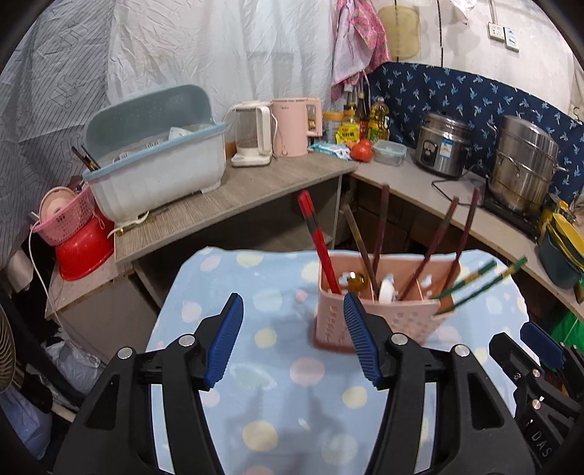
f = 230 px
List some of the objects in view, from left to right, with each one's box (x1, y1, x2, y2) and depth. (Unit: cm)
white dish storage box: [82, 85, 226, 225], 41.5 cm
white glass blender: [231, 101, 272, 167], 76.1 cm
pink electric kettle: [272, 98, 322, 157], 79.5 cm
chopstick: [297, 190, 341, 294], 22.3 cm
pink plastic basket: [313, 254, 453, 353], 21.9 cm
chopstick: [343, 205, 380, 300], 22.7 cm
red tomato: [350, 141, 373, 162], 85.4 cm
cooking oil bottle: [368, 97, 389, 142], 92.4 cm
clear plastic container: [373, 140, 407, 166], 81.6 cm
chopstick: [398, 197, 459, 300], 22.4 cm
silver rice cooker: [414, 113, 472, 179], 70.6 cm
chopstick: [433, 259, 496, 300], 16.4 cm
chopstick: [442, 188, 480, 292], 20.1 cm

